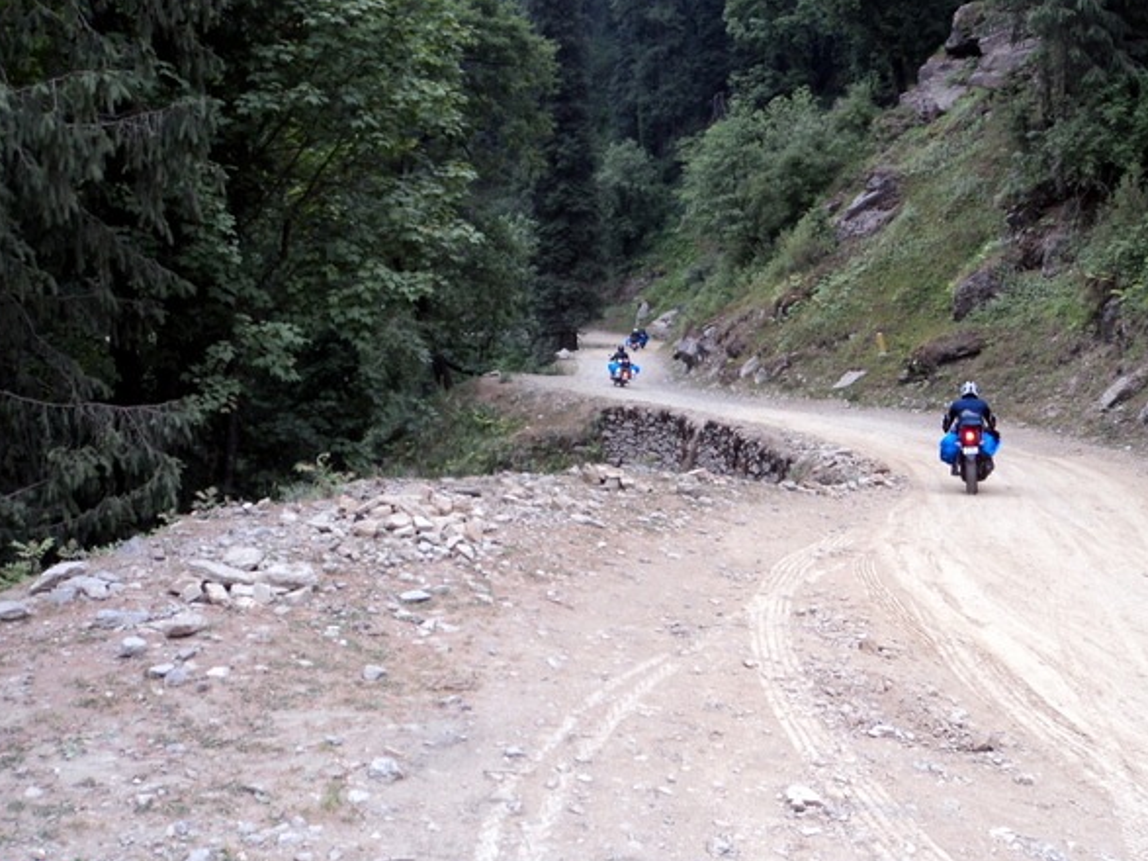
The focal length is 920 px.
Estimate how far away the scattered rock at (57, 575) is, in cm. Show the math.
Edge pixels: (27, 592), (86, 563)
Real size ≈ 39.2 cm
Size in pixels = √((86 - 27)² + (592 - 563)²) = 66 px
Depth = focal length × real size / size in pixels = 920 × 39.2 / 66 = 546.4 cm
